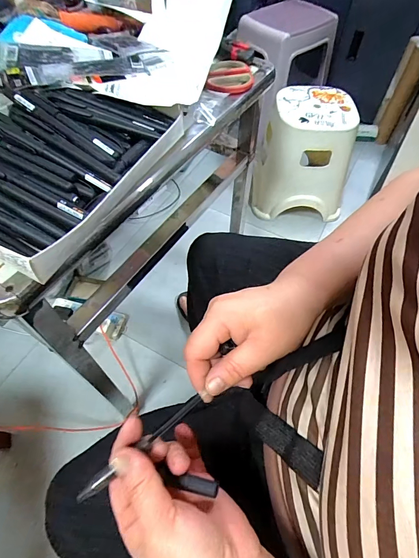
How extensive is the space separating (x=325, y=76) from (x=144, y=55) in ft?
4.422

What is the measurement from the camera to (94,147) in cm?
37.7

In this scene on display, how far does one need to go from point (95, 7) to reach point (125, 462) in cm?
72.7

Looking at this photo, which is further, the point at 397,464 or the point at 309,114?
the point at 309,114

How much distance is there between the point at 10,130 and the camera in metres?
0.351

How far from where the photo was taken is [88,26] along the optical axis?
59.7 cm

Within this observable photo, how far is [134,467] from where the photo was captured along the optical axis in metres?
0.213

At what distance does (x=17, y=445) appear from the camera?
854 millimetres

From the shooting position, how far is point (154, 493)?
206 millimetres

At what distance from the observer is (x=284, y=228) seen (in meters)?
1.277

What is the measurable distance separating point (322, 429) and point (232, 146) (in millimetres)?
606

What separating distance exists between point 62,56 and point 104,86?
3.44 inches

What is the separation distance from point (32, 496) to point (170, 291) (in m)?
0.641

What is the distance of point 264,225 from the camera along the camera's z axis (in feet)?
4.171

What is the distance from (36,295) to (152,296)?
765 mm

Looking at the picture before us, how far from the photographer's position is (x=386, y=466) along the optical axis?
0.155m

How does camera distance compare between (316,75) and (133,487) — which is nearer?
(133,487)

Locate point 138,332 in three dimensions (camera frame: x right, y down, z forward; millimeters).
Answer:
(-214, 162, 1017)

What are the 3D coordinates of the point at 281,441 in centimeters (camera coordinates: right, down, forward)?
(6.3, 14.0, 29.0)

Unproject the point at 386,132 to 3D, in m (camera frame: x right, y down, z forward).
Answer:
(0.810, -0.671, 1.531)

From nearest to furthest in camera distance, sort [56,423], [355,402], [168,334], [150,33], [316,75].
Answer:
[355,402]
[150,33]
[56,423]
[168,334]
[316,75]

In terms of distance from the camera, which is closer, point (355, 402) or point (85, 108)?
point (355, 402)

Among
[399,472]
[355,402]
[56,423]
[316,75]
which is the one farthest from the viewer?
[316,75]
